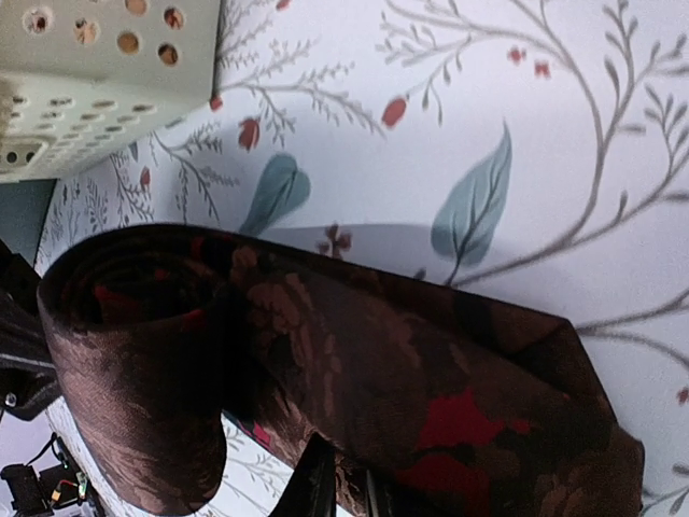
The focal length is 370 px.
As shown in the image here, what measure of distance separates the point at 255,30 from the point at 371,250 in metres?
0.088

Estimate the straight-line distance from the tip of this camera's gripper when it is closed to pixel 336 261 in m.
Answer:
0.051

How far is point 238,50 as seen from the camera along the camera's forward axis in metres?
0.115

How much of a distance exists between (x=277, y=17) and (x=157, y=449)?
0.136 m

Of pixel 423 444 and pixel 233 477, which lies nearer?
pixel 423 444

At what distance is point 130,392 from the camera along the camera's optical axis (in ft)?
0.237

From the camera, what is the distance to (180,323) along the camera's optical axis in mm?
76

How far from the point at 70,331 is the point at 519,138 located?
4.39 inches

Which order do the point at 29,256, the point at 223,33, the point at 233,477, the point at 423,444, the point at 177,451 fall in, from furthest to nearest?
the point at 29,256, the point at 233,477, the point at 223,33, the point at 177,451, the point at 423,444

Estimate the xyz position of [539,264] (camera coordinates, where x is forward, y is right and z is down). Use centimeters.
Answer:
(7.0, 4.1, 0.2)

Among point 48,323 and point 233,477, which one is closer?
point 48,323

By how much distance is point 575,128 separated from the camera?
6.3 cm

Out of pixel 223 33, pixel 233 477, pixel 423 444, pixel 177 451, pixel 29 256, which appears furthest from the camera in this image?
pixel 29 256

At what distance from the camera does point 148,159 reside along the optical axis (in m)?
0.155

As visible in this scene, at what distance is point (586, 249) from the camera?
65 mm

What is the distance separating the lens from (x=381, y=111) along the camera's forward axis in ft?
0.287

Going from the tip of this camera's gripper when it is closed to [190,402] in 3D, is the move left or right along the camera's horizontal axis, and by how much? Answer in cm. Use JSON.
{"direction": "left", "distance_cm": 4.1}

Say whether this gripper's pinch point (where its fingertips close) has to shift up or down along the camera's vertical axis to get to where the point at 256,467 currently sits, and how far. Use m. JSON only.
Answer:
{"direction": "down", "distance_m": 0.034}

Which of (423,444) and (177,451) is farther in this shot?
(177,451)

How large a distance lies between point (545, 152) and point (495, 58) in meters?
0.024

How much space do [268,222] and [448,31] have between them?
0.075m

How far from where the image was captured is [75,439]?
0.364m

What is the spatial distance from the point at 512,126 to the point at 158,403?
10.3cm

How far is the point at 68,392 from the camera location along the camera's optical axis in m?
0.077

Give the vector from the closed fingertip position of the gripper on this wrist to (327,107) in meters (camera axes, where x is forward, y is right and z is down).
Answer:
(0.003, -0.007, -0.094)

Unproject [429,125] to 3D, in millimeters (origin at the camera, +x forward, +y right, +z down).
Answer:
(81, 19, -31)

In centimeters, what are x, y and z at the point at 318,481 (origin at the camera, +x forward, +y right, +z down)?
(6.2, -0.6, 4.4)
